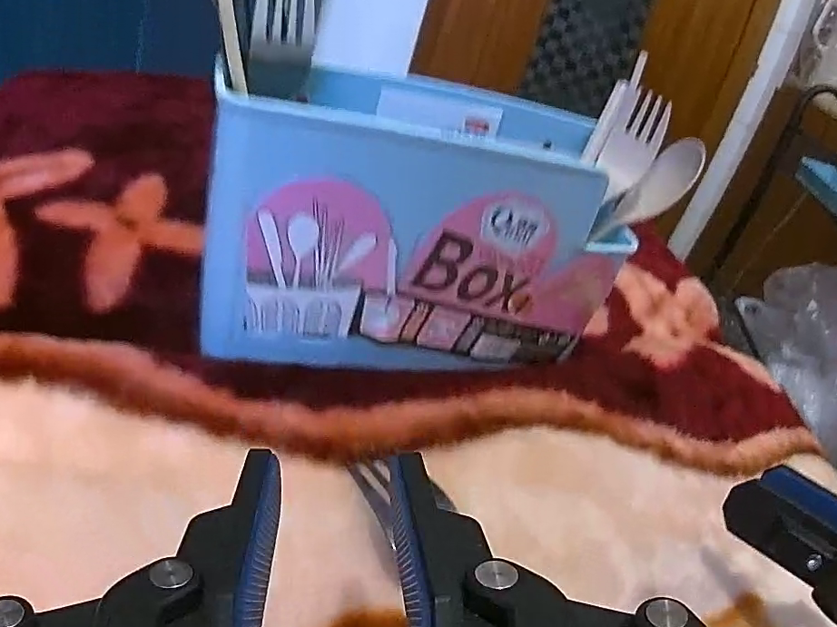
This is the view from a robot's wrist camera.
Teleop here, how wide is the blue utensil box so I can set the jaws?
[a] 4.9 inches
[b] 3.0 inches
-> [a] 4.9 inches
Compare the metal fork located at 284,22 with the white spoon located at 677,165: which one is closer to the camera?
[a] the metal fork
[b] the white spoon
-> [a] the metal fork
